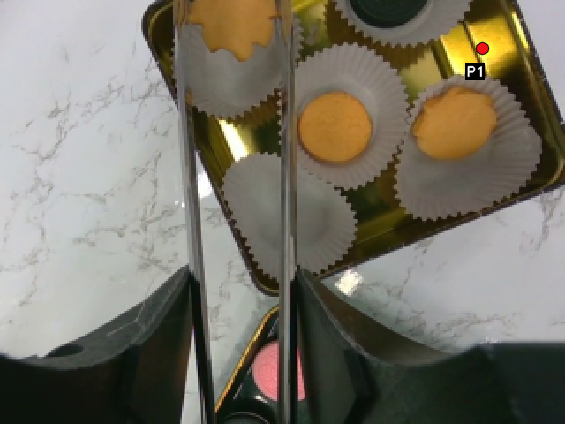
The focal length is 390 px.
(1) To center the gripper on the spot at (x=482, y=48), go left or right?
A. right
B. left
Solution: A
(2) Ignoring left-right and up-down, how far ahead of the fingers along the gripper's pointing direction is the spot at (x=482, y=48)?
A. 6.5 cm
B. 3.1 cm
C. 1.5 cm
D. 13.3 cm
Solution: D
